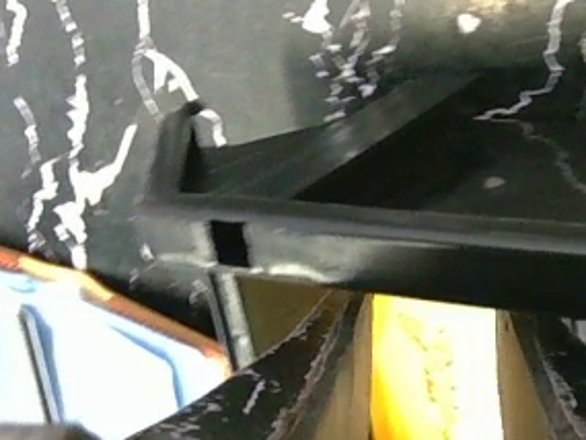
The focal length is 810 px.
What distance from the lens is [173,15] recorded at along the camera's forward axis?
207mm

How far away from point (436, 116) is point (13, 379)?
0.20 meters

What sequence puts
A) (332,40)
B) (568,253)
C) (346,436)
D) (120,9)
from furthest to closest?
(120,9), (332,40), (346,436), (568,253)

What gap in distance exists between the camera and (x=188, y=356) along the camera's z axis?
236 millimetres

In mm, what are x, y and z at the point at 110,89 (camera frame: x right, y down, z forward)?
(-49, -36, 231)

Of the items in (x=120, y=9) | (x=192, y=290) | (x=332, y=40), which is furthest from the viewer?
(x=192, y=290)

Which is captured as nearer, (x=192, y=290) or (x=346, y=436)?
(x=346, y=436)

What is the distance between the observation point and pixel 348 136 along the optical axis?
0.14m

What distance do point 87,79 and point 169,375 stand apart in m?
0.09

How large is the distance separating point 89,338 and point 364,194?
0.15m

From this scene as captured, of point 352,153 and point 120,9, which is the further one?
point 120,9

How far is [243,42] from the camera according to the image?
198 millimetres

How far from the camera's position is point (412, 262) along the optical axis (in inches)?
3.84

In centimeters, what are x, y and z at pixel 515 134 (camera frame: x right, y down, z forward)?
(4.3, -1.7, 15.3)

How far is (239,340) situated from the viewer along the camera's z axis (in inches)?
6.84

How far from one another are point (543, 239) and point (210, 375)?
15.9 cm

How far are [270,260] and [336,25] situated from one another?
0.285ft

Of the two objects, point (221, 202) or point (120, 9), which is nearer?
point (221, 202)

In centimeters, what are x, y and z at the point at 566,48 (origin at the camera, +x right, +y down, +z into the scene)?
(5.4, -3.4, 15.2)

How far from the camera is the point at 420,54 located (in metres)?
0.17

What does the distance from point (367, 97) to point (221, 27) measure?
0.137 feet

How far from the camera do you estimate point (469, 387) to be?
0.587 feet

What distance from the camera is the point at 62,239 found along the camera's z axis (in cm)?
27.1
